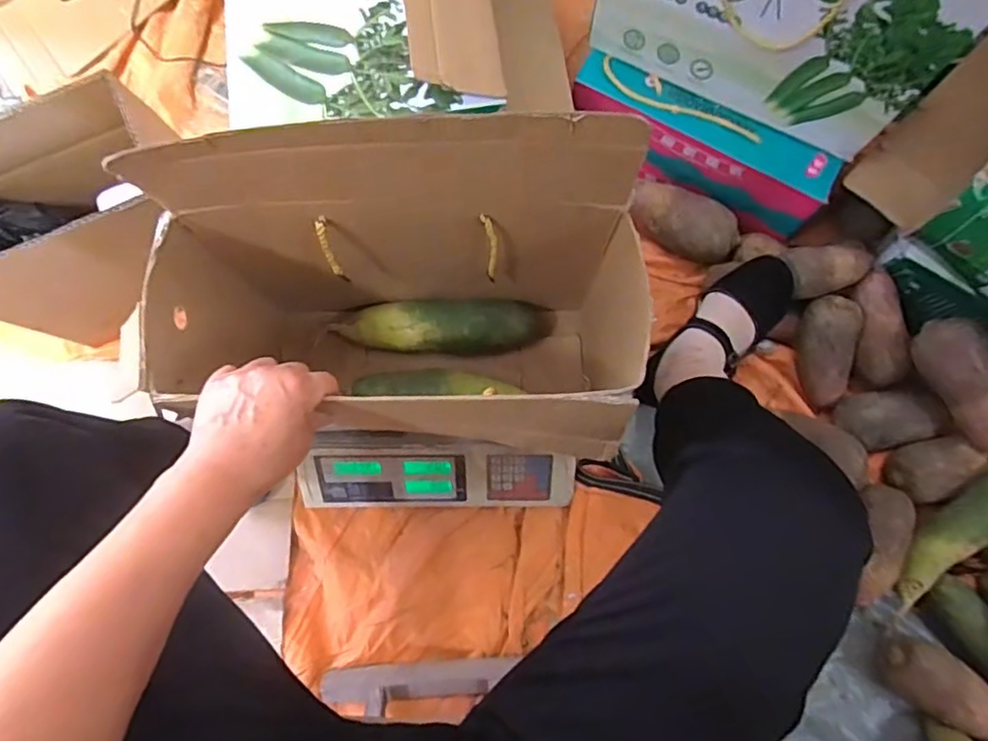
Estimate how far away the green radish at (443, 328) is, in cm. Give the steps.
Opposite edges: (330, 326), (554, 326)
Real size ≈ 25.1 cm
Apparent size = 554 - 330 = 224 px
Focal length ≈ 590 px
Depth = focal length * real size / apparent size = 590 * 25.1 / 224 = 66.1 cm
